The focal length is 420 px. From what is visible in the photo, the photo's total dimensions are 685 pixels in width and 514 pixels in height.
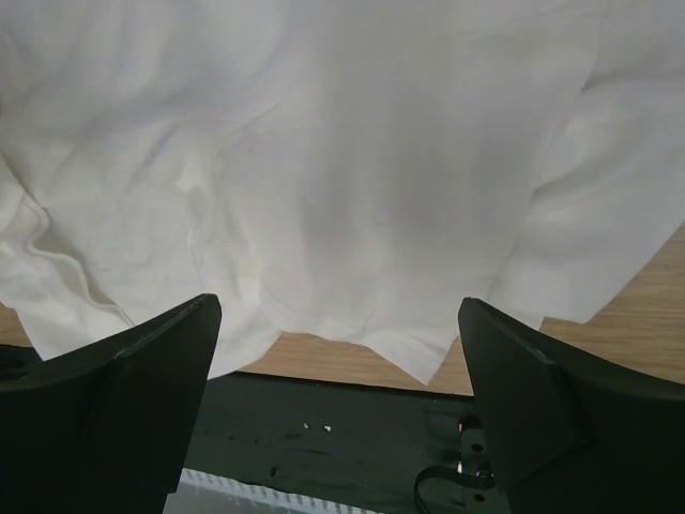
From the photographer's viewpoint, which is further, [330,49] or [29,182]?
[29,182]

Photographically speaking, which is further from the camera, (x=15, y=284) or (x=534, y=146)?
(x=15, y=284)

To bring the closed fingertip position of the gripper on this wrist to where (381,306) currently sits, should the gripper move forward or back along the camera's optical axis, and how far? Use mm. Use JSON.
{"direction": "forward", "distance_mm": 94}

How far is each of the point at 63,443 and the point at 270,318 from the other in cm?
20.8

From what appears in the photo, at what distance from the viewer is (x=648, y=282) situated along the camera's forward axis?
0.190m

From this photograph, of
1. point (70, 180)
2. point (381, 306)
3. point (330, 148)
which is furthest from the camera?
point (70, 180)

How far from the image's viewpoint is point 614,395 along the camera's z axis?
0.065 meters

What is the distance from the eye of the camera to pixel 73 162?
287mm

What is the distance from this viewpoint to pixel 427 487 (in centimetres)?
27.6

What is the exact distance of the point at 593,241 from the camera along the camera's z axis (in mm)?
191

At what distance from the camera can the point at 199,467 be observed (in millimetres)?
360

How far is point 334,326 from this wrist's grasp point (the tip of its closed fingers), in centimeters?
11.3

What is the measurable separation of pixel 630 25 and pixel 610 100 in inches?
1.06

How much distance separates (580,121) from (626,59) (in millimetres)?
27

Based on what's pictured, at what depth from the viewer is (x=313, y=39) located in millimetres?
202

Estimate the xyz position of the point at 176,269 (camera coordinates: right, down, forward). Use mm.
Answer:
(-117, 9, 290)

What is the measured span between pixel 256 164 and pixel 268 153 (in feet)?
0.033

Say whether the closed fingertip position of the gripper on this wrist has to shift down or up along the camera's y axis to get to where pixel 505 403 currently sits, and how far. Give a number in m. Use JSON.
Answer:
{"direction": "down", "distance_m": 0.020}

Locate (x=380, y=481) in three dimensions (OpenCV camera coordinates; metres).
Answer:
(0.025, 0.157, 0.291)

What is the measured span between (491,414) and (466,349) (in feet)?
0.093

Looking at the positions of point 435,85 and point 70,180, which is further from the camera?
point 70,180

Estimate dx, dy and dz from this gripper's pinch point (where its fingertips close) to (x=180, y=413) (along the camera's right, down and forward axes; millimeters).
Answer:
(-43, 26, -33)

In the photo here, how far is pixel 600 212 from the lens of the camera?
0.611 feet

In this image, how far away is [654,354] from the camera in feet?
0.658

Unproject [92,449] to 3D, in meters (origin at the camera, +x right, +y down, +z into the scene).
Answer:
(-0.046, 0.035, 0.076)

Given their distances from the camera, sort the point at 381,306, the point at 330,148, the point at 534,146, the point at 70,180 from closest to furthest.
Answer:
the point at 534,146 < the point at 330,148 < the point at 381,306 < the point at 70,180

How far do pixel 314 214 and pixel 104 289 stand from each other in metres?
0.198
